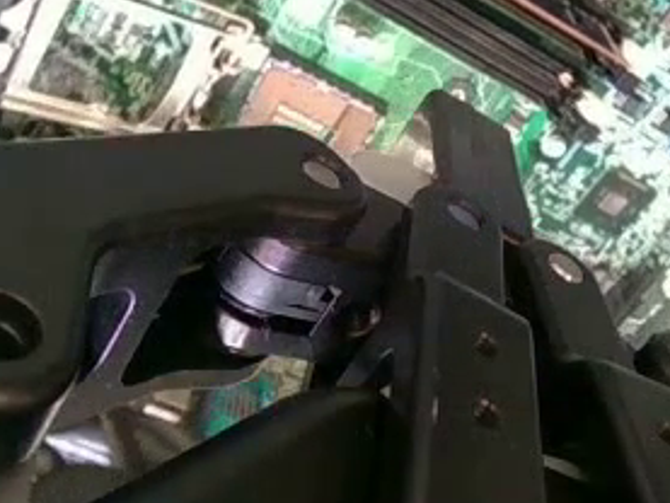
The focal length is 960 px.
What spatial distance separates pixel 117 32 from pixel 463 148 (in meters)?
0.18

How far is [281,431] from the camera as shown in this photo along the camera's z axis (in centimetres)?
8.1

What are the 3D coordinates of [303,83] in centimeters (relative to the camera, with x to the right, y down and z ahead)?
(-1.0, -5.4, 30.5)

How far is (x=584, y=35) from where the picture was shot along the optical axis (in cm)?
26.6

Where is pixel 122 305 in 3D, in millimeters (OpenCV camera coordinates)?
(-21, 5, 96)

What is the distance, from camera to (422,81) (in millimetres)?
307

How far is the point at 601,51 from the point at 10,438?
0.754 ft

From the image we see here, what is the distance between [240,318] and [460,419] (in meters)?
0.04

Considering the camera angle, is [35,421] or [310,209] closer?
[35,421]

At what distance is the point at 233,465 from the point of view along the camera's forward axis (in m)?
0.08

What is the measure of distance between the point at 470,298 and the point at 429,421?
2.3cm

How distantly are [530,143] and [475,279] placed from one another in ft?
0.72

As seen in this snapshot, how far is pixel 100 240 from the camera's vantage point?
0.09 m

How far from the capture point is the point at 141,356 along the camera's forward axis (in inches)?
4.09

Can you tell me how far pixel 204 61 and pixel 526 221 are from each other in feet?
0.61

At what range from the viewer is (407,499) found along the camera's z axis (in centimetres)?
7.1

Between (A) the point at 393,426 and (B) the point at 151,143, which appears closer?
(A) the point at 393,426

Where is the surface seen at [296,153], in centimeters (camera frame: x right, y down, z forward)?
(-0.5, -1.2, 11.7)

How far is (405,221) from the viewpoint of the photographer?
4.77 inches

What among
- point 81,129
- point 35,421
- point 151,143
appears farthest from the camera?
point 81,129

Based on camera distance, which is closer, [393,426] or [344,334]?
[393,426]

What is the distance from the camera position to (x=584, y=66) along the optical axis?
0.30m

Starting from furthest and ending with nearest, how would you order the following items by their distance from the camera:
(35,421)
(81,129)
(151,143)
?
1. (81,129)
2. (151,143)
3. (35,421)
